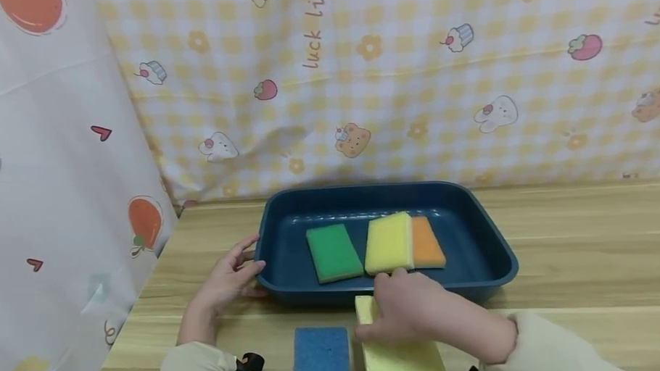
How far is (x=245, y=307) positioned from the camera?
48.3 cm

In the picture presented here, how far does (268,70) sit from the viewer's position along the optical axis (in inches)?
20.92

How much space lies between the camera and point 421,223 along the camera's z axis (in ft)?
1.866

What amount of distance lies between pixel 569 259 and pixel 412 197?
0.817 feet

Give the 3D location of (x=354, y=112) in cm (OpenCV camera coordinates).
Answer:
(4.1, -13.8, 59.1)

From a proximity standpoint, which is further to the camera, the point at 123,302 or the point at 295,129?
the point at 295,129

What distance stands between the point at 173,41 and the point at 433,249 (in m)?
0.522

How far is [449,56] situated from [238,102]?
0.333 m

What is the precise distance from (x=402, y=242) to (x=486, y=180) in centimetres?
27.7

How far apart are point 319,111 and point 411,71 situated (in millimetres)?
164

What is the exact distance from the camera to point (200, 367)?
34.4 centimetres

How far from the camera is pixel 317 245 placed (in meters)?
0.569

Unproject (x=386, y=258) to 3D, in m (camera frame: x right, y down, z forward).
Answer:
(0.085, 0.123, 0.519)

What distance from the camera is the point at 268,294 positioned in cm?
49.5

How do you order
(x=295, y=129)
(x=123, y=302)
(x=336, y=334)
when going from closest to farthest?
(x=336, y=334), (x=123, y=302), (x=295, y=129)

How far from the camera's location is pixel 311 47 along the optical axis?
1.777ft

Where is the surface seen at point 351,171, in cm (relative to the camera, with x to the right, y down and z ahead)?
(3.8, -2.9, 64.0)

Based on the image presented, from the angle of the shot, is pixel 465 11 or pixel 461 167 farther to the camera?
pixel 461 167

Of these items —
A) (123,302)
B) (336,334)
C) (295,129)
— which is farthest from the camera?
(295,129)

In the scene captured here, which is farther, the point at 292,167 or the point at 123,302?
the point at 292,167

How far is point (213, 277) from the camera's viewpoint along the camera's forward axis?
0.436 meters

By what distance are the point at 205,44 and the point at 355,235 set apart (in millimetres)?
405

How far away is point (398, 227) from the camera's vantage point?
0.559 metres
